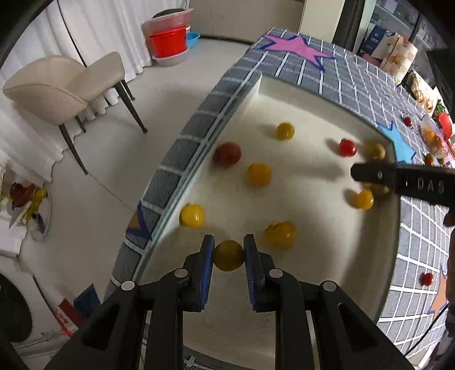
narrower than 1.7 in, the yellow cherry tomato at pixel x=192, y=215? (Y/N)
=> Y
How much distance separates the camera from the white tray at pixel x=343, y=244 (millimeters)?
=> The camera is 140 mm from the white tray at pixel x=343, y=244.
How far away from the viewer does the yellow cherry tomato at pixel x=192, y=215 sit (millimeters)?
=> 134 mm from the camera.
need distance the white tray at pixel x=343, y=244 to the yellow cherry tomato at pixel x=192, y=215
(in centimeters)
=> Close to 14.4 cm.
